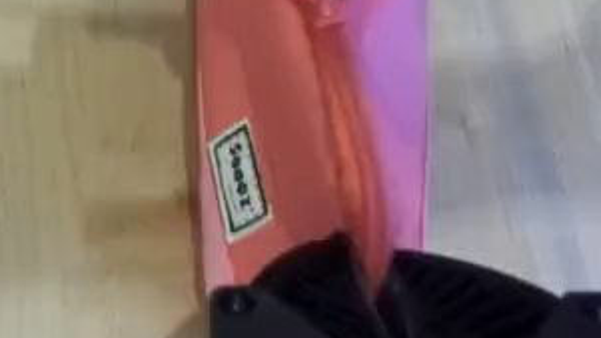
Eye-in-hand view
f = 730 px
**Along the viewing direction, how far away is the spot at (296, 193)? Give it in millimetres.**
Looks like 210 mm.

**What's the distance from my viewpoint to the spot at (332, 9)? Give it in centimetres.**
About 20.8 cm from the camera.

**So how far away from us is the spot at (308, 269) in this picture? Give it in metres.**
That's 0.175 m.

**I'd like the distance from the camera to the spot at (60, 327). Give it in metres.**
Roughly 0.242 m.

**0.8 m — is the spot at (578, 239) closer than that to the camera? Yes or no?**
yes

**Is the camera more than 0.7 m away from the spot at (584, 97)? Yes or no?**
no

